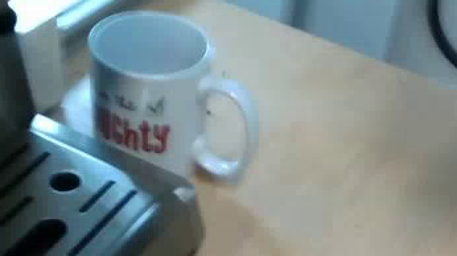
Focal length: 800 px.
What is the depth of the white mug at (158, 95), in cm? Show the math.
True size: about 10.4 cm
Endpoints: (91, 95), (247, 95)
Size in pixels = 247 - 91 = 156 px
Distance from the camera = focal length * true size / size in pixels = 800 * 10.4 / 156 = 53.3 cm
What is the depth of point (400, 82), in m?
0.70
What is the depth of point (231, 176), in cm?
59.0
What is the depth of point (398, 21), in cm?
136.5
